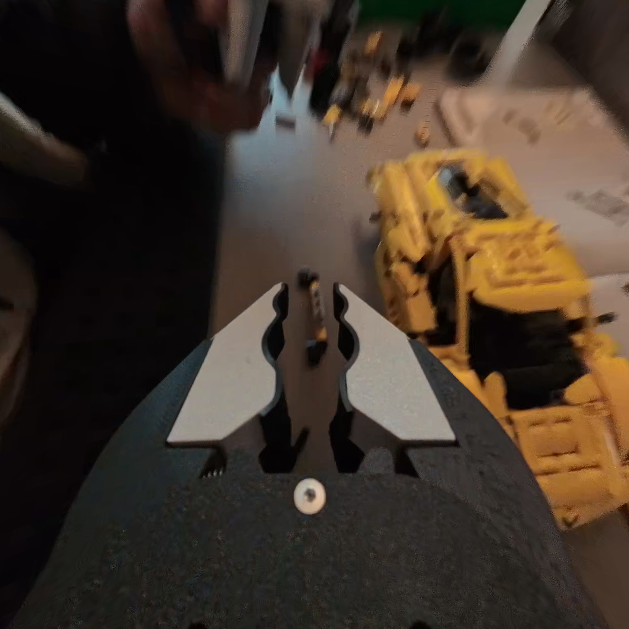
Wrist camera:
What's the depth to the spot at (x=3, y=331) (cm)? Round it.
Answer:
18 cm
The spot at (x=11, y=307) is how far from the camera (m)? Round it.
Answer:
0.18 m
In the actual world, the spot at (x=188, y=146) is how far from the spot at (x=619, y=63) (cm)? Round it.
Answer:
50 cm
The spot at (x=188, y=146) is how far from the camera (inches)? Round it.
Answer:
10 in
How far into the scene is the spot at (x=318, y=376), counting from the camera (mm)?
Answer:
191 mm
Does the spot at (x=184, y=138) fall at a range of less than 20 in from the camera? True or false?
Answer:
true
